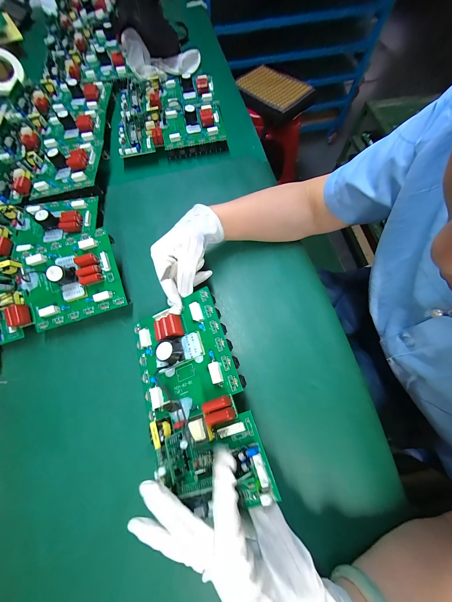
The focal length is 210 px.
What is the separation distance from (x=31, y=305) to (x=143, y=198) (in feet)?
0.91

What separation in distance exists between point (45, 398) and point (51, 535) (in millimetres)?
155

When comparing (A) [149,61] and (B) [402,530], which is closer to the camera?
(B) [402,530]

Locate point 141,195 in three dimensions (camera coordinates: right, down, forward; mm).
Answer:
(-174, -217, 443)

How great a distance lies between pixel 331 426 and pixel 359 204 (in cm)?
30.3

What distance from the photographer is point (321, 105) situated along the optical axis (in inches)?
52.53

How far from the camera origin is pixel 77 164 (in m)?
0.39

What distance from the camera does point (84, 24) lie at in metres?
0.62

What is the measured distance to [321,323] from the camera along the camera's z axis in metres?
0.33

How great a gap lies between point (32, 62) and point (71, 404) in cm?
109.0

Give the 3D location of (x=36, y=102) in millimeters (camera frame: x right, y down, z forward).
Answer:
(-434, -455, 492)

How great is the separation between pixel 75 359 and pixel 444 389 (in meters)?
0.48

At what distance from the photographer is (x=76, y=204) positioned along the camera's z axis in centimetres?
38.1

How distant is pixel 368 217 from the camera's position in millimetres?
308

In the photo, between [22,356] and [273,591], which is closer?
[273,591]

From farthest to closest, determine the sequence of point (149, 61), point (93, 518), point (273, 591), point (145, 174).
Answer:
point (149, 61), point (145, 174), point (93, 518), point (273, 591)

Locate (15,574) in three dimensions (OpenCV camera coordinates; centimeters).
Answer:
(-23.4, 30.4, 23.9)

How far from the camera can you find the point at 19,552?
0.25 m

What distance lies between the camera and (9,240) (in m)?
0.35

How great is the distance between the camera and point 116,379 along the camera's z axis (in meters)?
0.31

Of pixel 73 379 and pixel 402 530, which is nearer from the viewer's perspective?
pixel 402 530

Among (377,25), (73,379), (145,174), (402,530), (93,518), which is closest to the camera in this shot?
(402,530)

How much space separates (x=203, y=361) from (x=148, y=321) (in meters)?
0.10
